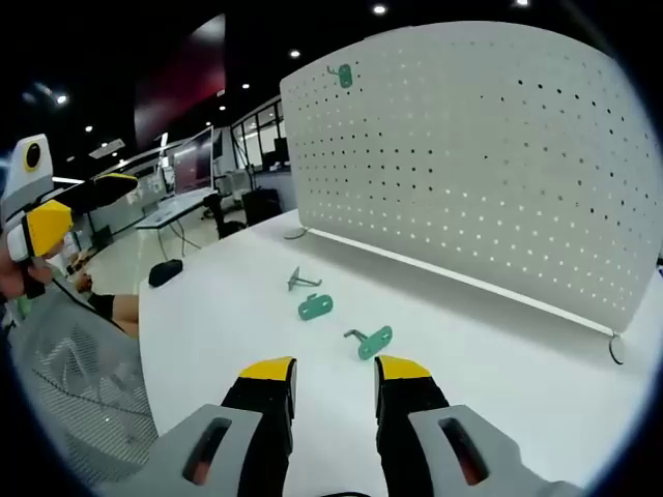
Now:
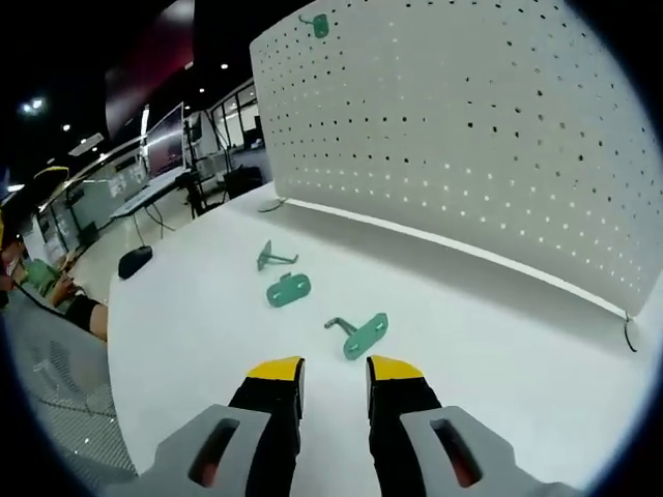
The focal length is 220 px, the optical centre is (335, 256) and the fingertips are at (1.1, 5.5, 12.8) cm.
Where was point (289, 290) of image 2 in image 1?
[315, 307]
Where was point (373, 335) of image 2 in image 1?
[380, 342]
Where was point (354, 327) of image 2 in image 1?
[365, 336]
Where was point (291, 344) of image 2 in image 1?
[315, 350]
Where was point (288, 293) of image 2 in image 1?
[314, 310]
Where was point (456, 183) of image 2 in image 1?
[457, 224]
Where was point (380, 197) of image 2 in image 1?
[392, 233]
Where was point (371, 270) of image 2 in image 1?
[382, 294]
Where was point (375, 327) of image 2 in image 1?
[382, 336]
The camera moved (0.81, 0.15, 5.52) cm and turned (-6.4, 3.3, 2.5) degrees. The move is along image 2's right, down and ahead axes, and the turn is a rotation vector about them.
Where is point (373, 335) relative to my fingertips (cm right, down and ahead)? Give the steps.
Match in image 1: (380, 342)
Lens distortion: too large to triangulate
Depth by eye: about 15.6 cm
Right of the camera: about 2.9 cm
Down from the camera: about 6.0 cm
From the fingertips = (right, down, depth) - fingertips = (2.9, 6.0, 15.6) - (1.1, 5.5, 12.8) = (1.8, 0.5, 2.8) cm
If I closed now, would that point be between the fingertips? no
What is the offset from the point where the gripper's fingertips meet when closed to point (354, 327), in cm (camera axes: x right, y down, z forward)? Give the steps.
Match in image 1: (365, 336)
Lens distortion: too large to triangulate
Depth by eye: about 17.0 cm
Right of the camera: about 1.6 cm
Down from the camera: about 5.8 cm
From the fingertips = (right, down, depth) - fingertips = (1.6, 5.8, 17.0) - (1.1, 5.5, 12.8) = (0.5, 0.3, 4.2) cm
If I closed now, would that point be between the fingertips? no
